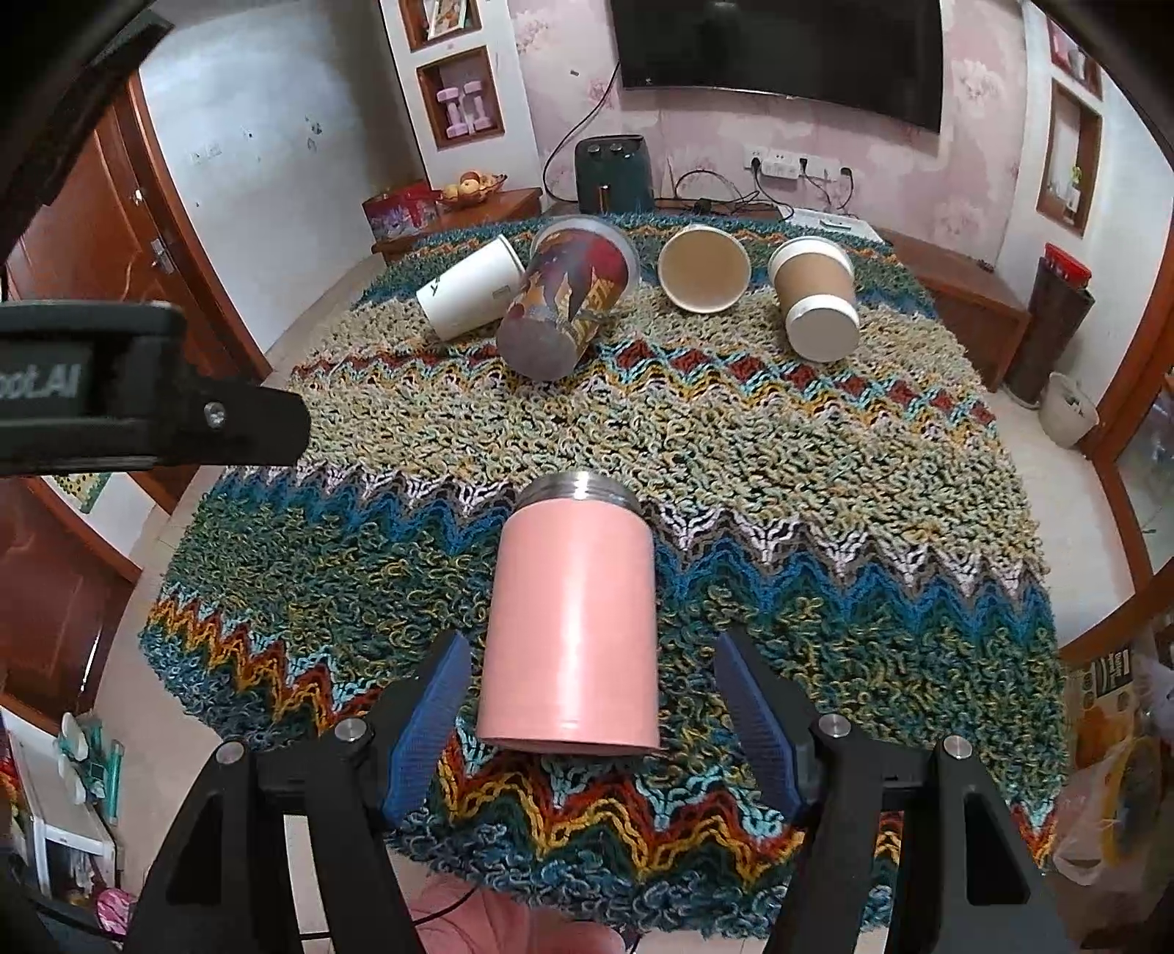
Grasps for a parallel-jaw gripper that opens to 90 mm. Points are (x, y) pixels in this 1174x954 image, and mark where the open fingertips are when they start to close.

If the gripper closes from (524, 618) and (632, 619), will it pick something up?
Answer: No

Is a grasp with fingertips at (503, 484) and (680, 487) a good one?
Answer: No

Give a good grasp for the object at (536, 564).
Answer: [[478, 619], [684, 614]]

